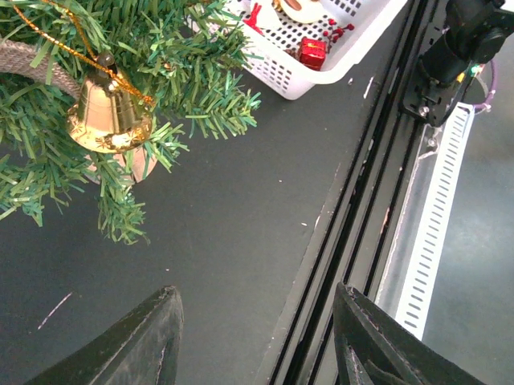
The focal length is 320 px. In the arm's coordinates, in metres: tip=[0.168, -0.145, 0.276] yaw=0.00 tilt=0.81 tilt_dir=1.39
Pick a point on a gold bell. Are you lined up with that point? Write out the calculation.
Gold bell: pixel (108, 120)
Where the gripper would land if it went straight down: (217, 307)
Error right in the picture ≈ -0.061 m
Error up in the picture ≈ 0.072 m
Picture right, in the arm's axes = (cos(yaw), sin(yaw)) = (cos(0.00), sin(0.00)) = (1.000, 0.000)
Picture up, in the arm's axes = (-sin(yaw), cos(yaw)) = (0.000, 1.000)
Move = error right × picture right + error up × picture up = -0.061 × (1.000, 0.000) + 0.072 × (0.000, 1.000) = (-0.061, 0.072) m
New position = tip + move = (0.168, -0.145) + (-0.061, 0.072) = (0.107, -0.073) m
Distance to move = √((-0.061)² + 0.072²) = 0.094 m
Lined up (within 0.02 m)? 0.094 ≥ 0.02, so no
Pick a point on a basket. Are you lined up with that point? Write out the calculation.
Basket: pixel (370, 19)
Where the gripper would land if it went straight down: (217, 307)
Error right in the picture ≈ 0.179 m
Error up in the picture ≈ 0.359 m
Picture right, in the arm's axes = (cos(yaw), sin(yaw)) = (cos(0.00), sin(0.00)) = (1.000, 0.000)
Picture up, in the arm's axes = (-sin(yaw), cos(yaw)) = (0.000, 1.000)
Move = error right × picture right + error up × picture up = 0.179 × (1.000, 0.000) + 0.359 × (0.000, 1.000) = (0.179, 0.359) m
New position = tip + move = (0.168, -0.145) + (0.179, 0.359) = (0.347, 0.214) m
Distance to move = √(0.179² + 0.359²) = 0.401 m
Lined up (within 0.02 m)? 0.401 ≥ 0.02, so no
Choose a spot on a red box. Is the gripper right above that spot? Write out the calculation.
Red box: pixel (313, 50)
Where the gripper would land if it went straight down: (217, 307)
Error right in the picture ≈ 0.111 m
Error up in the picture ≈ 0.330 m
Picture right, in the arm's axes = (cos(yaw), sin(yaw)) = (cos(0.00), sin(0.00)) = (1.000, 0.000)
Picture up, in the arm's axes = (-sin(yaw), cos(yaw)) = (0.000, 1.000)
Move = error right × picture right + error up × picture up = 0.111 × (1.000, 0.000) + 0.330 × (0.000, 1.000) = (0.111, 0.330) m
New position = tip + move = (0.168, -0.145) + (0.111, 0.330) = (0.279, 0.185) m
Distance to move = √(0.111² + 0.330²) = 0.348 m
Lined up (within 0.02 m)? 0.348 ≥ 0.02, so no
